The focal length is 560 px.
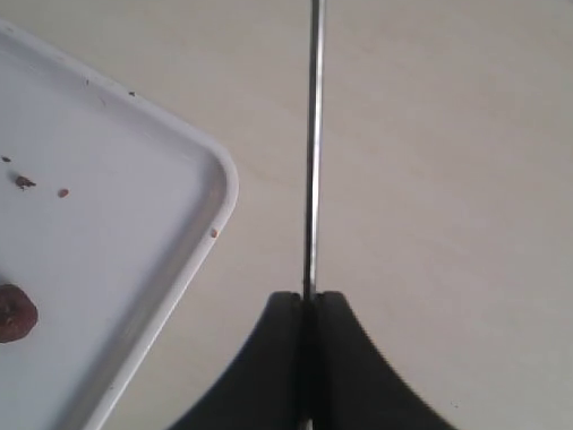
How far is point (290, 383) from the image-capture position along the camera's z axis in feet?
0.277

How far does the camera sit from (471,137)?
12.32 inches

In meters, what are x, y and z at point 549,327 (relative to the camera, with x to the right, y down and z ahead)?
(0.137, 0.058, 0.292)

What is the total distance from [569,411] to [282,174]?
18.6 cm

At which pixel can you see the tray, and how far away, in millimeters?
(217, 172), 282 millimeters

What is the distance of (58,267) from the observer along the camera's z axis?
10.44 inches

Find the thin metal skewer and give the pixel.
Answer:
(314, 97)

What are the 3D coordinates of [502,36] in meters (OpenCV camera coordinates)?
(0.132, -0.109, 0.333)

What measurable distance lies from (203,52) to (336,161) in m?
0.094

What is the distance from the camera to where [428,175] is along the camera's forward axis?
0.996 ft

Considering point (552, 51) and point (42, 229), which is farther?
point (552, 51)

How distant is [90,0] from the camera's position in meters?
0.300

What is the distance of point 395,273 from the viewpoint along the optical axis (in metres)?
0.288

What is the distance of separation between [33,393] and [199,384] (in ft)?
0.231

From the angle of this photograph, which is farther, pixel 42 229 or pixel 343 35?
pixel 343 35

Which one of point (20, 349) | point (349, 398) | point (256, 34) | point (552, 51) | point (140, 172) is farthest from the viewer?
point (552, 51)

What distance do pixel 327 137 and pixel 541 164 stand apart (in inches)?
4.91

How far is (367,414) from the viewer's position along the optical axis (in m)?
0.075

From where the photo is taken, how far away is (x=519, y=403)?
281 millimetres
